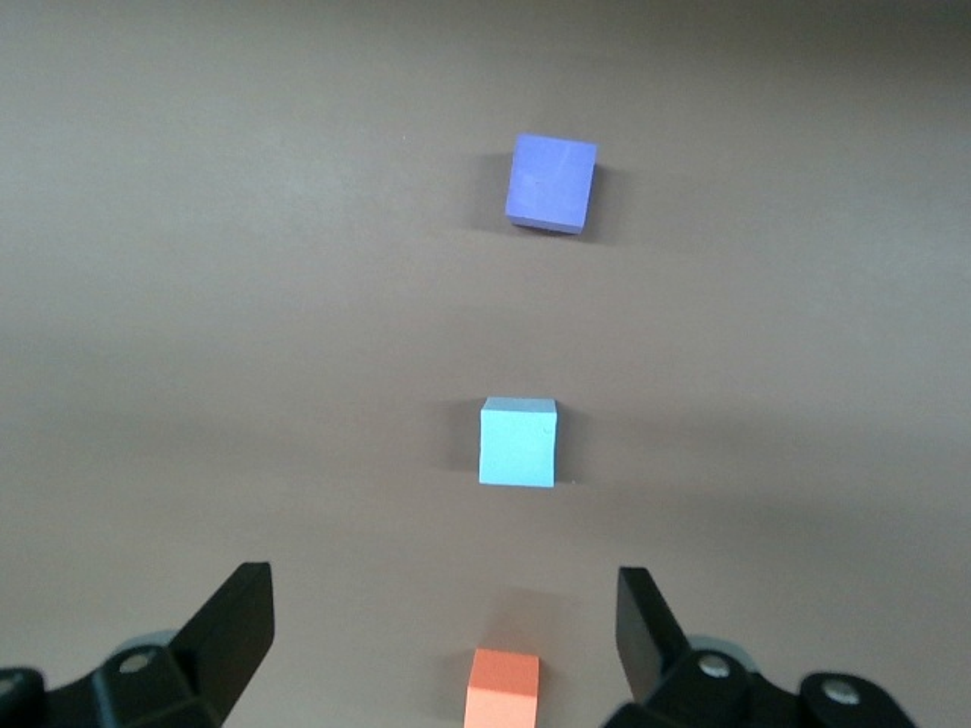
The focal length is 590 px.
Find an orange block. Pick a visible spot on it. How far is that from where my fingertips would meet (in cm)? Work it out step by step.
Where the fingertips would meet: pixel (450, 580), depth ≈ 16.4 cm
Orange block: pixel (504, 687), depth ≈ 50.6 cm
Ahead = object depth − fingertip depth = 50.6 − 16.4 = 34.2 cm
Right of the fingertips ≈ 2.4 cm
Down from the fingertips ≈ 22.0 cm
Total distance = √(ahead² + right² + down²) = √(34.2² + 2.4² + 22.0²) = 40.7 cm
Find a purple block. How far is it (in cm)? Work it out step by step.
Position in the image: (549, 182)
Edges: (510, 177), (591, 190)
Size in the image = √((591 − 510)² + (190 − 177)²) = 82 px
True size ≈ 6.1 cm
Depth = focal length × true size / size in the image = 590 × 6.1 / 82 = 43.9 cm
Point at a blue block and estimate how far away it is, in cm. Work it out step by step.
Position in the image: (516, 440)
Edges: (516, 485), (519, 397)
Size in the image = √((519 − 516)² + (485 − 397)²) = 88 px
True size ≈ 7.3 cm
Depth = focal length × true size / size in the image = 590 × 7.3 / 88 = 48.9 cm
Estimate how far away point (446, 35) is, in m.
0.483
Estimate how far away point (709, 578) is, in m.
0.525
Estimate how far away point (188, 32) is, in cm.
50.2
